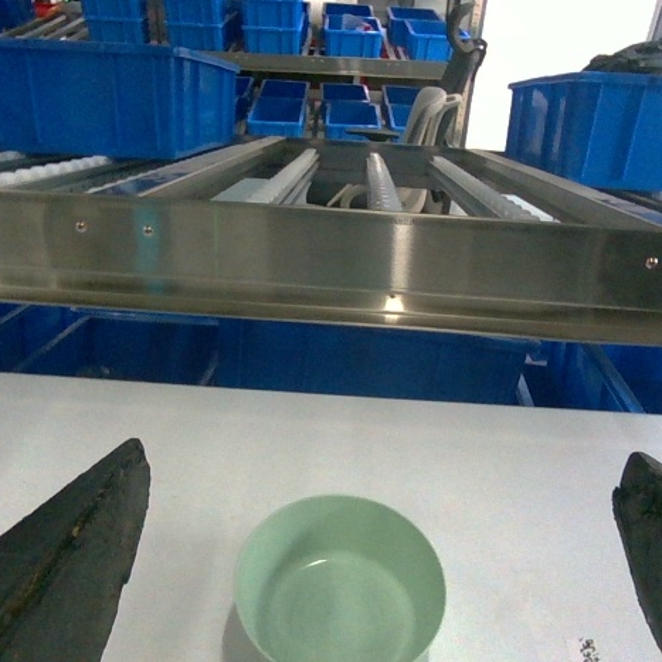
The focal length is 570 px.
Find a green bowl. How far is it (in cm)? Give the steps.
Location: (339, 581)
Endpoints: (234, 578), (442, 578)
Size in the image = 442 - 234 = 208 px
Physical size ≈ 12.3 cm
Distance = focal length × physical size / size in the image = 570 × 12.3 / 208 = 33.7 cm
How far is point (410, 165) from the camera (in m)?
1.24
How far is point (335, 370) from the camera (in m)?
0.83
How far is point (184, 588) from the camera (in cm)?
35.7
